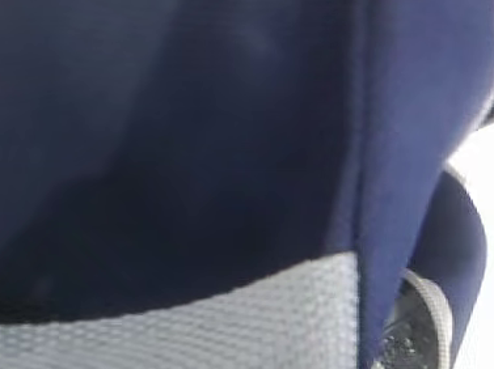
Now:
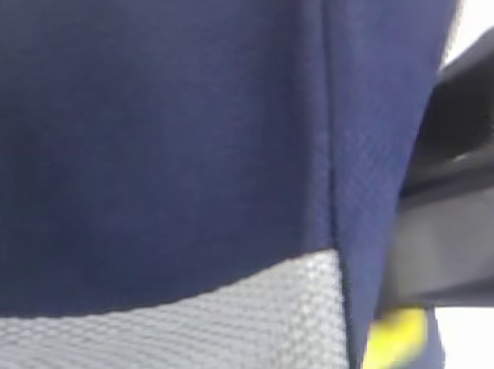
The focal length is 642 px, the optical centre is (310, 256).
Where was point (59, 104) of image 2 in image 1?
out of view
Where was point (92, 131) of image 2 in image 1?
out of view
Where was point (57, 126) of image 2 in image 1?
out of view
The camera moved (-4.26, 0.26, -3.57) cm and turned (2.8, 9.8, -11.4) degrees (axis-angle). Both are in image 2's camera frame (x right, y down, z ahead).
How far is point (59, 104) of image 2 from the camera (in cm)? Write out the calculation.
Match in image 1: out of view, so can't triangulate
Depth by eye ≈ 12.4 cm
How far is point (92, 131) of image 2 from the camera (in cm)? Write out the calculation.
Match in image 1: out of view, so can't triangulate
Depth by eye ≈ 12.4 cm
